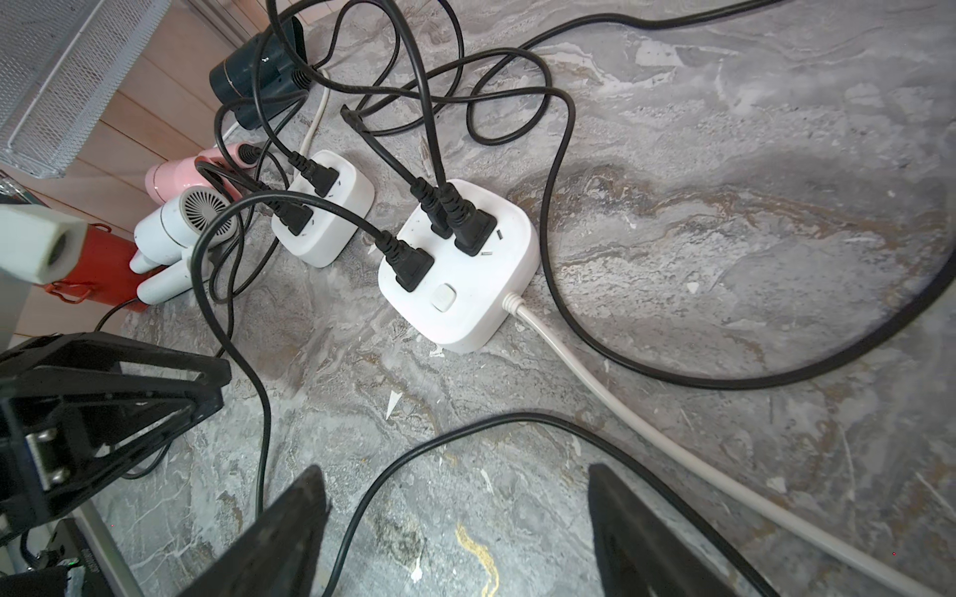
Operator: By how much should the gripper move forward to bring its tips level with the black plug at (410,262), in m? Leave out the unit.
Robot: 0.142
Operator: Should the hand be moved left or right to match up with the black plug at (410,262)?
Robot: left
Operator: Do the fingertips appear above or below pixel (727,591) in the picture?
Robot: above
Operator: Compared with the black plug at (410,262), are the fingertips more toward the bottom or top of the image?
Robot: bottom
